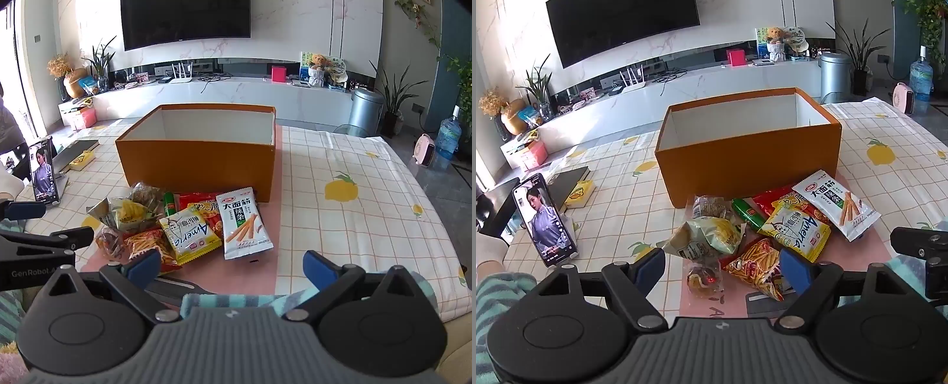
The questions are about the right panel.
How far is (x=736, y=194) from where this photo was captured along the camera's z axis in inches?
15.10

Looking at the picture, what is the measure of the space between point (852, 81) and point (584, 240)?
7.080ft

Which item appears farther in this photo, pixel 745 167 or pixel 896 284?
pixel 745 167

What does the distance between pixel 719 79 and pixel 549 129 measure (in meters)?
1.50

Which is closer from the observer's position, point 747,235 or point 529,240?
point 747,235

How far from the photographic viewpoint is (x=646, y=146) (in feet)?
1.98

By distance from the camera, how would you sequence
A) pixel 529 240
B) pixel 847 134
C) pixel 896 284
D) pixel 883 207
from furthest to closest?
pixel 847 134
pixel 529 240
pixel 883 207
pixel 896 284

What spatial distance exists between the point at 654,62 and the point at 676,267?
1.85 meters

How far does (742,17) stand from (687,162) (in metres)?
1.75

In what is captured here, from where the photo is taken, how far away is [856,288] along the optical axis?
8.3 cm

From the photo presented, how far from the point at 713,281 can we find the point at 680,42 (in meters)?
1.87

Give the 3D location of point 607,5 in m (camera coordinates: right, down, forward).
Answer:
(-0.793, -1.373, 1.250)

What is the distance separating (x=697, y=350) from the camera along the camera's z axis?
5.1 centimetres

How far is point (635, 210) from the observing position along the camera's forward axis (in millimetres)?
419

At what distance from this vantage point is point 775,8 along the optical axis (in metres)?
1.42

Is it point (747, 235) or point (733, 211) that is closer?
point (747, 235)

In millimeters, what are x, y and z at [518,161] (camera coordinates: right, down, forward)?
(-1803, -285, 1671)

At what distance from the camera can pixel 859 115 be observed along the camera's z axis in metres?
0.56

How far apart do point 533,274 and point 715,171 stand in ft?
1.24

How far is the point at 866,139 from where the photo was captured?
0.47m

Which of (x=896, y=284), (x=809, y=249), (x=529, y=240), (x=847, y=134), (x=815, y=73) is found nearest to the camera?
(x=896, y=284)

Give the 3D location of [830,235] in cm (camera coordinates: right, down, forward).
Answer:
(16.5, 6.2, 30.3)

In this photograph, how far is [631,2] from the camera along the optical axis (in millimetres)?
1268
